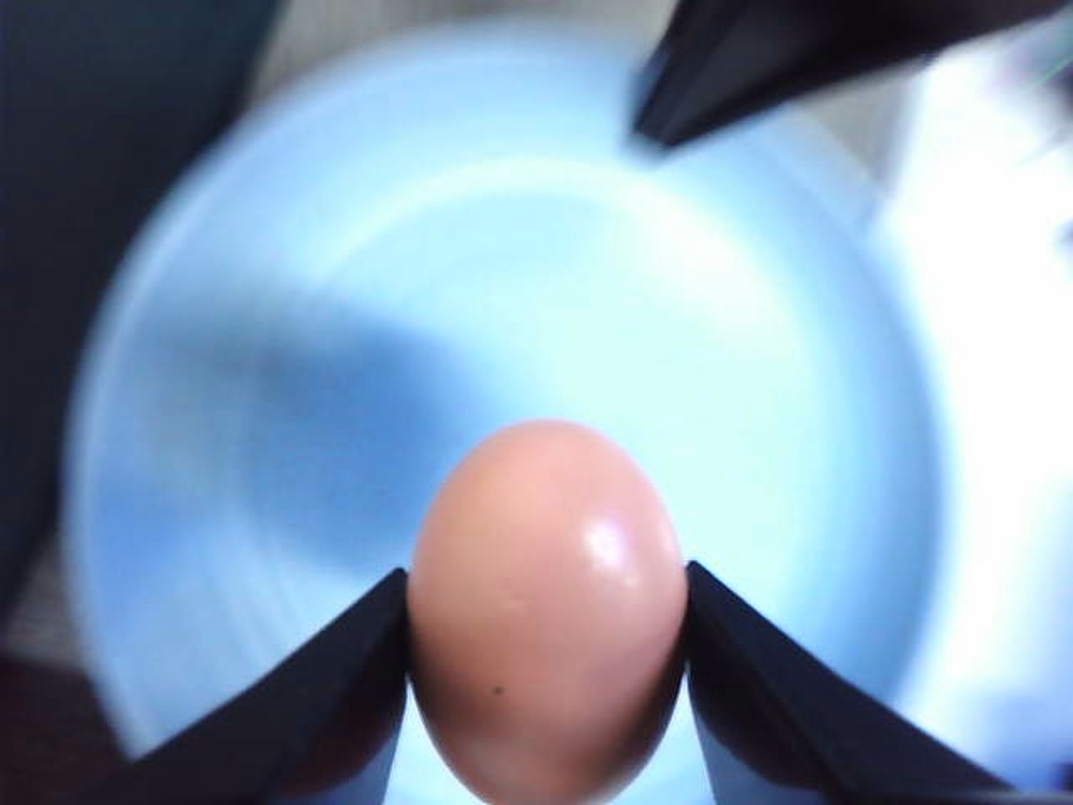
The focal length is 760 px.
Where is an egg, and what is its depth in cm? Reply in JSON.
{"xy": [545, 591], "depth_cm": 9.1}
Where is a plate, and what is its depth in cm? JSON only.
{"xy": [322, 297], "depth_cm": 23.2}
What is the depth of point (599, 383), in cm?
24.9
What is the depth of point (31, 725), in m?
0.207
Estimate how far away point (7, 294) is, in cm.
21.5
